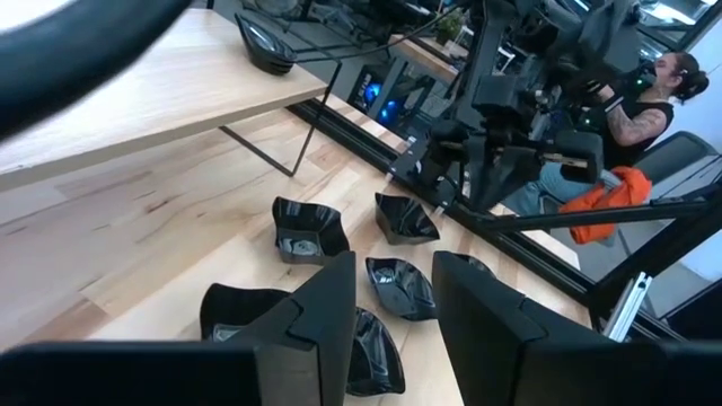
<question>Does moving the gripper forward 50 centimeters result in the fingertips passing the teardrop-shaped glossy black dish located at <402, 285>?</question>
<answer>Yes</answer>
<question>After the gripper moves 66 centimeters in its pointing direction, are the fingertips short of the point level with the glossy black plate located at <311, 240>?</question>
<answer>No</answer>
<question>Right or left — which way should the gripper go to back away from the teardrop-shaped glossy black dish located at <402, 285>?</question>
<answer>Left</answer>
<question>gripper needs to line up with the glossy black plate located at <311, 240> — move left or right?</question>
<answer>Left</answer>
